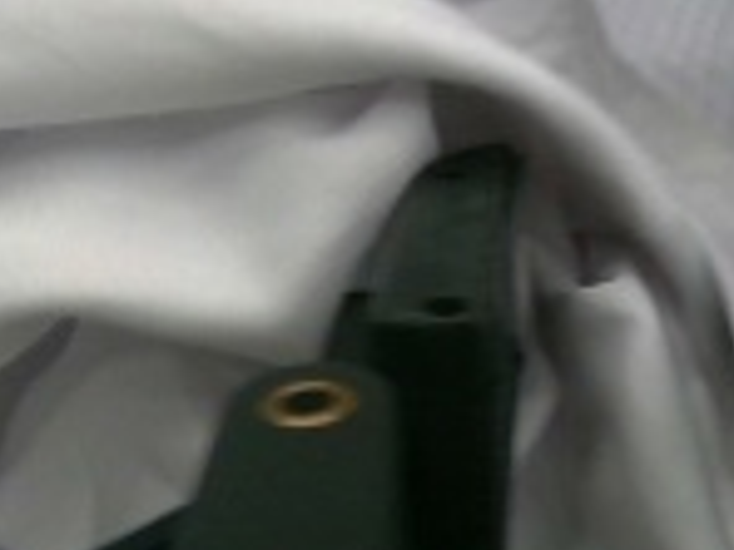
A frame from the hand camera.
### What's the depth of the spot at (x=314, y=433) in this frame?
2.6 in

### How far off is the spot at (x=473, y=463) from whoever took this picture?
3.0 in

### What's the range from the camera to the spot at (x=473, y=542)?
3.0 in

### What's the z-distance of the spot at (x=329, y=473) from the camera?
2.5 in

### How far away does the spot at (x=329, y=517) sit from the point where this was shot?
2.4 in

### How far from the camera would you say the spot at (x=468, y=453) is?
2.9 in

